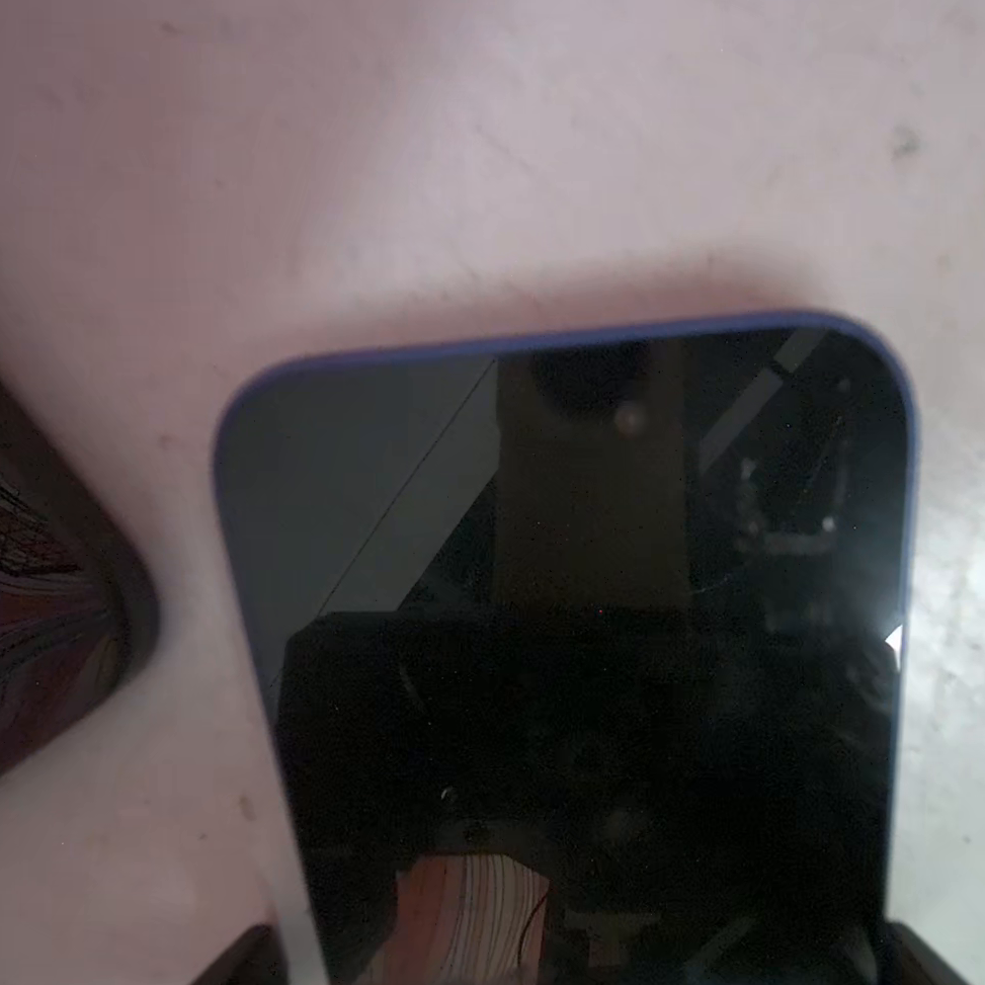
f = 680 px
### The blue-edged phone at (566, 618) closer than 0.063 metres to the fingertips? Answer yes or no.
yes

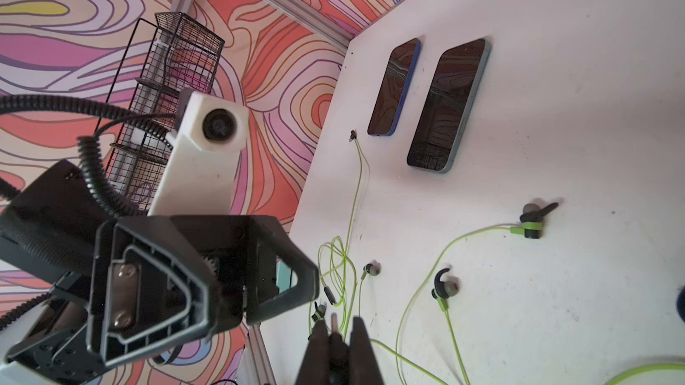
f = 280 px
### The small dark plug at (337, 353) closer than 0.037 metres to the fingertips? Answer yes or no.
yes

